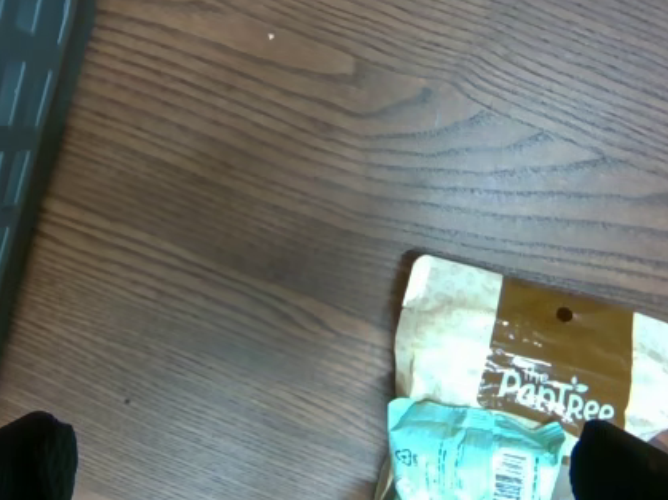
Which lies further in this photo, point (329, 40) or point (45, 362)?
point (45, 362)

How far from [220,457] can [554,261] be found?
21.3cm

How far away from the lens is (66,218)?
274mm

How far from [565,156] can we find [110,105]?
232 millimetres

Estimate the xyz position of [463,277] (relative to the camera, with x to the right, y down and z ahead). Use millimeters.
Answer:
(62, 14, 253)

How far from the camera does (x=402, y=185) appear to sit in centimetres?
26.6

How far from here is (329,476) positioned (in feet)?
0.961

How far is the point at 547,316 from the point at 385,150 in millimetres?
113

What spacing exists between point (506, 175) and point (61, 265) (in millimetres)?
241

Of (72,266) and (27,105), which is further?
(72,266)

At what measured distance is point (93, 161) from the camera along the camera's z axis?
26.9 centimetres

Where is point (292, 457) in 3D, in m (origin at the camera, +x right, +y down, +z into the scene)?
(-0.024, 0.119, 0.292)

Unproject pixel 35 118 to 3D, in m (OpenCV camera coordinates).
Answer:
(-0.129, -0.057, 0.219)

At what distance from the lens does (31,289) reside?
0.922ft

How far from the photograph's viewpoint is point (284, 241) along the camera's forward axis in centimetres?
27.3

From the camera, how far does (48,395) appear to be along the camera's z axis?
0.291 meters

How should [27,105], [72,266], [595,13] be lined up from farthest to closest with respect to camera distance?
[72,266]
[595,13]
[27,105]

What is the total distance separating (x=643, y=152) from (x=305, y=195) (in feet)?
0.555

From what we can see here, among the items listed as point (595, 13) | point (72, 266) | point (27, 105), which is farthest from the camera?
point (72, 266)

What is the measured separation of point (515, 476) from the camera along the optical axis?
231 mm

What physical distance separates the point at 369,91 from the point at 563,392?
0.171 meters

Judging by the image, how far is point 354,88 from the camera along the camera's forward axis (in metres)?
0.260
